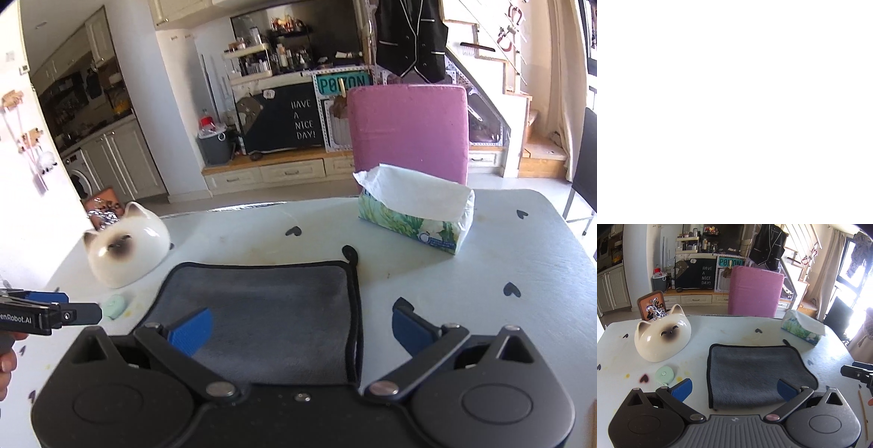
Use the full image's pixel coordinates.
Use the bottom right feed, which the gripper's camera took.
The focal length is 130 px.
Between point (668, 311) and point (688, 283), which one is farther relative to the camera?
point (688, 283)

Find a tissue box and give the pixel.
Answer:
[802, 329]

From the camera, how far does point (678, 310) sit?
0.306 metres

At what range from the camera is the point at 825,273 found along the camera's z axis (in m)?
1.806

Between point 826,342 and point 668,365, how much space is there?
64.3 cm

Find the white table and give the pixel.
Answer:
(718, 330)

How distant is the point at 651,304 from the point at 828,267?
3.011 metres

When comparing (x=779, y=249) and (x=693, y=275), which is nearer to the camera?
(x=779, y=249)

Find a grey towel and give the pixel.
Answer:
(757,370)

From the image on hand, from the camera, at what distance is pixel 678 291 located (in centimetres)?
163.1

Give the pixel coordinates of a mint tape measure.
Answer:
[664,374]

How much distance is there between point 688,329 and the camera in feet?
1.133

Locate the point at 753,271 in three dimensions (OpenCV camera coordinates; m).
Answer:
(0.236, -0.966, 1.364)

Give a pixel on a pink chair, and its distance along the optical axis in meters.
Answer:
(755,291), 1.545 meters

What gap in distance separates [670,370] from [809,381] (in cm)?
36.2

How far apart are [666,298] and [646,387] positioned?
70.31 inches

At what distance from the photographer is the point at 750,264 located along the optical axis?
4.777 ft

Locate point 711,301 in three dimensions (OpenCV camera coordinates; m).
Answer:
(-0.338, -0.717, 1.819)

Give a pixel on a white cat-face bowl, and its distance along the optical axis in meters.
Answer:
[662,338], 0.270 meters

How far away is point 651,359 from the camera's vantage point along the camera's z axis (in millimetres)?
287

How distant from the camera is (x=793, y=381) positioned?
307 mm

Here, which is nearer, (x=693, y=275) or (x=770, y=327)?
(x=770, y=327)

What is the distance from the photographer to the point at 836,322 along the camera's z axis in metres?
1.203
